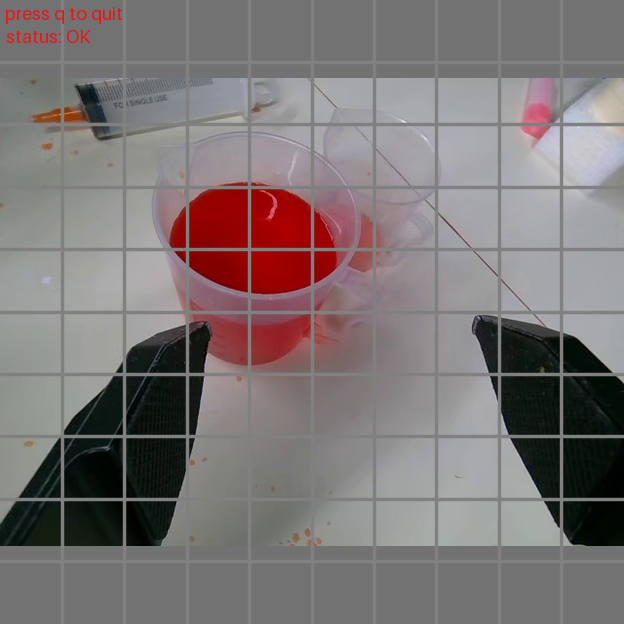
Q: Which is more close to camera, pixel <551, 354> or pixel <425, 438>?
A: Pixel <551, 354>.
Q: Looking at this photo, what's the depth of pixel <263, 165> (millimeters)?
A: Approx. 199 mm.
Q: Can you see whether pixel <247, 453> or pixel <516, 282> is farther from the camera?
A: Pixel <516, 282>.
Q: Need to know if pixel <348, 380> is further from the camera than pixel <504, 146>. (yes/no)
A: No.
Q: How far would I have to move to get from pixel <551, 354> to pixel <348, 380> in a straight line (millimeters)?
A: Approx. 180 mm.
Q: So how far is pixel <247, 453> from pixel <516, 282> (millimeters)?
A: Approx. 256 mm.
